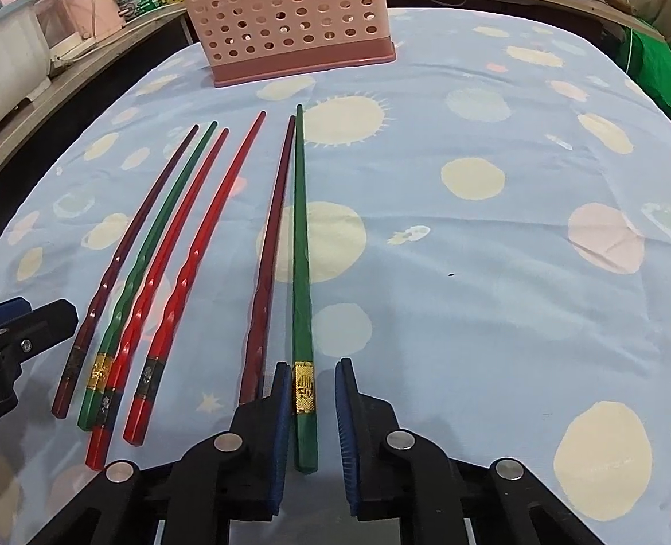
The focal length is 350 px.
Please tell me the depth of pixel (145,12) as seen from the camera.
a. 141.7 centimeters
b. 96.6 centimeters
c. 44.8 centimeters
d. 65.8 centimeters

d

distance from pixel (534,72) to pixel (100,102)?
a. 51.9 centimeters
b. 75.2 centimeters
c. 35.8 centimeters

b

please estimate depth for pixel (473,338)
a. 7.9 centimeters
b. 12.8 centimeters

b

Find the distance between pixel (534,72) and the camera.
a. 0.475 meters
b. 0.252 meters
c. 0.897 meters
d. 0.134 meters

b

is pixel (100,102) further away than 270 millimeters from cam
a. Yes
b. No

a

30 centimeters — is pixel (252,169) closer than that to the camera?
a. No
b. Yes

b

